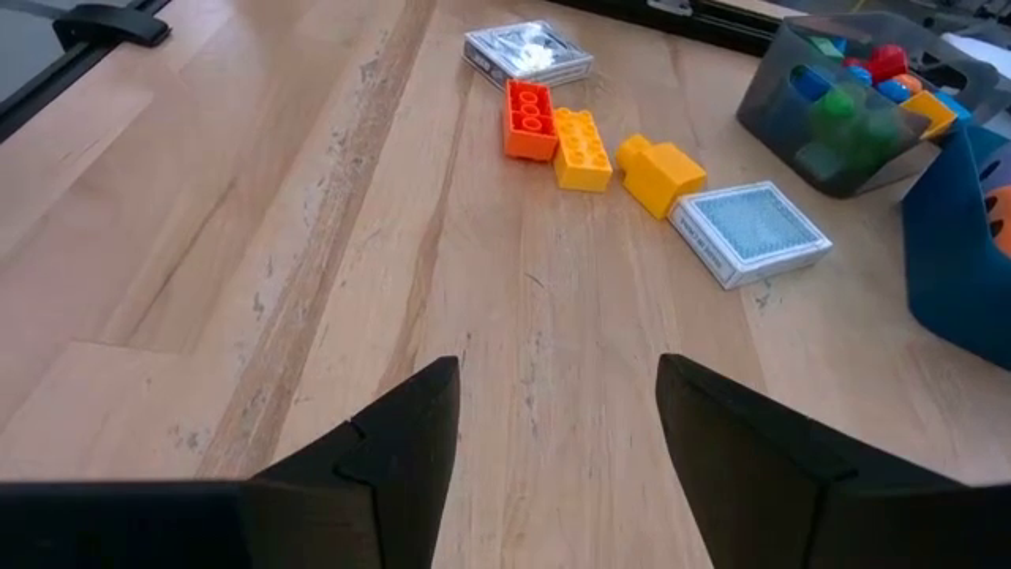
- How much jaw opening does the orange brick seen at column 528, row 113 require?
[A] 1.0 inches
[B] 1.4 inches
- B
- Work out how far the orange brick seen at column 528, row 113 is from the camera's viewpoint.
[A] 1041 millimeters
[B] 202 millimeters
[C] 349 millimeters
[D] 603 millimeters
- C
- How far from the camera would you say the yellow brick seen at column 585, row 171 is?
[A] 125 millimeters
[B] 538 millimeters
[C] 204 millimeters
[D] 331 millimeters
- D
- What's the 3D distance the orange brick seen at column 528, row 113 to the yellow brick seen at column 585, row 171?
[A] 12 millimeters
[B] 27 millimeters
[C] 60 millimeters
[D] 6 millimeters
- C
